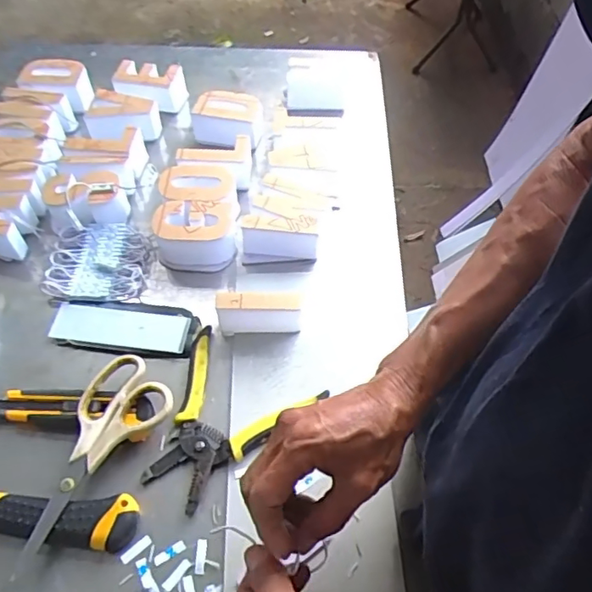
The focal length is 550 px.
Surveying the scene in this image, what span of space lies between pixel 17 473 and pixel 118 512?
0.376ft

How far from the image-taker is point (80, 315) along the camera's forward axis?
0.558m

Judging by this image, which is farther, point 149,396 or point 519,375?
point 149,396

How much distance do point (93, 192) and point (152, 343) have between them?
0.186 metres

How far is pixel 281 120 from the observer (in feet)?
2.225

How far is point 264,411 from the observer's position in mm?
503

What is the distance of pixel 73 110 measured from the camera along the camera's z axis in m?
0.728

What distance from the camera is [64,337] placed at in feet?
1.801

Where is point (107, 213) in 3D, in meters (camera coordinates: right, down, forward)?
(-0.211, -0.093, 0.621)

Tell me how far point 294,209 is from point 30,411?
0.325m

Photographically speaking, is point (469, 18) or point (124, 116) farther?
point (469, 18)

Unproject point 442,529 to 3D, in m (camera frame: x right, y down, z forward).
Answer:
(0.087, 0.139, 0.330)

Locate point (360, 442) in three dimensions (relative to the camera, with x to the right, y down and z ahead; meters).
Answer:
(0.041, 0.093, 0.353)

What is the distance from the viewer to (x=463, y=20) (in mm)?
2097

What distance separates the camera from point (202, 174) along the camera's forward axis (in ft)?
2.071

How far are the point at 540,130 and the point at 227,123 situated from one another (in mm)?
1355

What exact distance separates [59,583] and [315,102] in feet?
2.116

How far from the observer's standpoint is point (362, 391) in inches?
14.92

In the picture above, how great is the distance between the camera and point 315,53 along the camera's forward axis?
2.651ft

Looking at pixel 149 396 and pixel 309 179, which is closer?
pixel 149 396

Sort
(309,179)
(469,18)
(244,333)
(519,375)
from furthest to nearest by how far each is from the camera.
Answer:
(469,18) → (309,179) → (244,333) → (519,375)

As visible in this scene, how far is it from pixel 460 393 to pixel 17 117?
616 millimetres

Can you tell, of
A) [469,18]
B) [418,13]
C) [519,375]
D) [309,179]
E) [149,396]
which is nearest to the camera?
[519,375]
